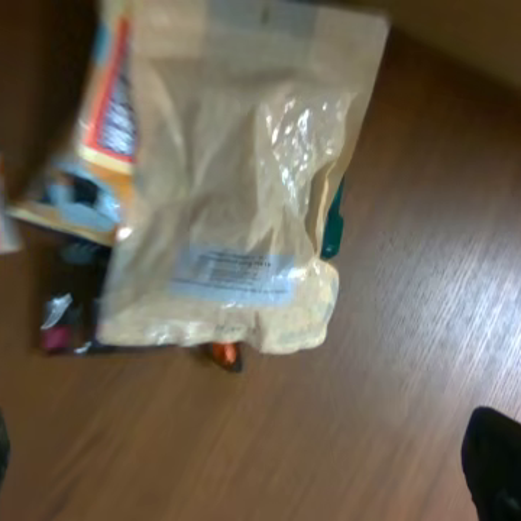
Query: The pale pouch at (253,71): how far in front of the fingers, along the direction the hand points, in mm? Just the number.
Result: 268
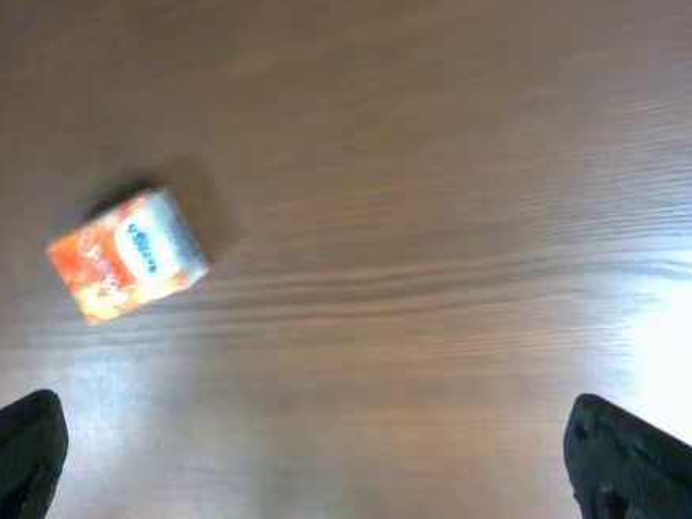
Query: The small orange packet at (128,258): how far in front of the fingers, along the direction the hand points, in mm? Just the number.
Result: 171
